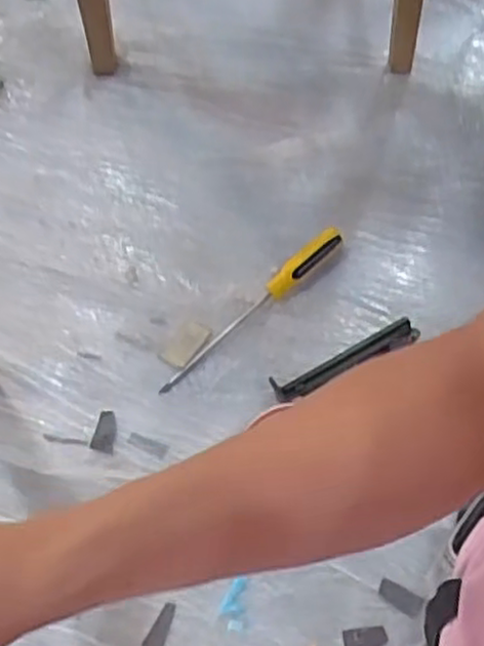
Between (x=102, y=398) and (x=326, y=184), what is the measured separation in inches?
15.79

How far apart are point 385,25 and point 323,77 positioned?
0.139 meters

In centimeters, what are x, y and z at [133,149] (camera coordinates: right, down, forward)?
(-15.0, -24.2, 102.8)

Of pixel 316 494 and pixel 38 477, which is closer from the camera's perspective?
pixel 316 494

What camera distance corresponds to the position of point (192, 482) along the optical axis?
11.97 inches

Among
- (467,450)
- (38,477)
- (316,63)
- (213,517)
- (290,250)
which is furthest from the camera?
(316,63)

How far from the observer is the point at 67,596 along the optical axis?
26.6cm

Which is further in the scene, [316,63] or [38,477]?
[316,63]

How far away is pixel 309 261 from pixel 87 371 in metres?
0.300

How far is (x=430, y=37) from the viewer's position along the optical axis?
104.5 cm

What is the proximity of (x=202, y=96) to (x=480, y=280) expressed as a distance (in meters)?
0.464

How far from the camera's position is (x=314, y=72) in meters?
1.061

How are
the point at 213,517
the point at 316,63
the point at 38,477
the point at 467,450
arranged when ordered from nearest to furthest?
the point at 213,517, the point at 467,450, the point at 38,477, the point at 316,63

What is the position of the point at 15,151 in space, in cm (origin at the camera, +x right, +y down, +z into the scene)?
(-31.6, -24.1, 103.6)

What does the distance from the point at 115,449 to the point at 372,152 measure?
517 millimetres

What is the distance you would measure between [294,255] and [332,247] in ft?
0.161

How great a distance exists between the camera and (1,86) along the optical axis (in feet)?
3.597

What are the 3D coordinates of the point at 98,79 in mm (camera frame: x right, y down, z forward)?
(-209, -357, 1080)

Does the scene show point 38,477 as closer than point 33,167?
Yes

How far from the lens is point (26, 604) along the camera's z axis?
0.257 m

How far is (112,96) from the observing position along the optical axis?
3.521 feet

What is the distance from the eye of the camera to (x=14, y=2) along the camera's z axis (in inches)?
45.77

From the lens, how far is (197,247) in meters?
0.949
